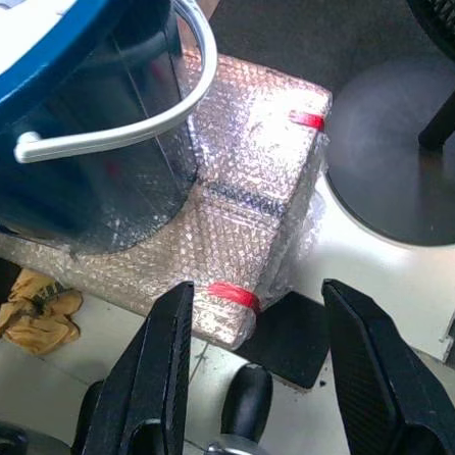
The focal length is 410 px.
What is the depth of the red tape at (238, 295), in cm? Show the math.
Actual size ≈ 6.3 cm
Edge pixels: (211, 284), (259, 304)
Size in pixels = sqrt((259 - 211)^2 + (304 - 284)^2) = 52 px
Distance from the camera = focal length * actual size / size in pixels = 410 * 6.3 / 52 = 49.7 cm
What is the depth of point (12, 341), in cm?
78.4
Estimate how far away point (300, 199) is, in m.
0.541
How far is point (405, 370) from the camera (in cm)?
7.6
